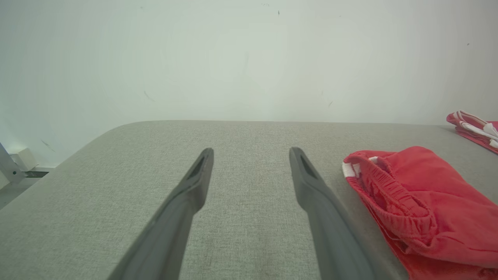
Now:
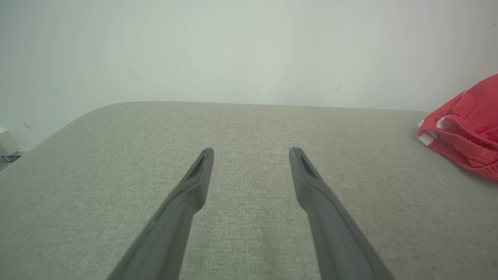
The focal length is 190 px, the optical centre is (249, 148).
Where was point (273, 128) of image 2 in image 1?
[269, 141]
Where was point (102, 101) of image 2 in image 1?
[118, 120]
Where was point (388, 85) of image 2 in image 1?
[375, 101]
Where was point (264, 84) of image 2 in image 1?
[263, 103]
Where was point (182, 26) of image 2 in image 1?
[190, 55]
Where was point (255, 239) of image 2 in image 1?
[252, 226]
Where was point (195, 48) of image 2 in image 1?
[202, 73]
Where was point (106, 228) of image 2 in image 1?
[137, 220]
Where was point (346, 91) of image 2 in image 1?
[336, 107]
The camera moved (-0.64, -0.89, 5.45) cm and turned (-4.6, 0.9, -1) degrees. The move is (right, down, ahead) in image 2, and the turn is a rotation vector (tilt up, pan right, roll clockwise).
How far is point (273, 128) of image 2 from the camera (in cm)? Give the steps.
Same point in image 1: (269, 141)
Lens distortion: small
Corrected for the turn = (269, 141) rotated by (4.6, -0.9, 1) degrees = (266, 126)
Shift in x = 266 - 273 = -7 px, too small to triangulate
Depth: about 31.1 cm
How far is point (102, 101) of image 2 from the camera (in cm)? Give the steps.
Same point in image 1: (118, 120)
Lens distortion: too large to triangulate
Depth: about 57.7 cm
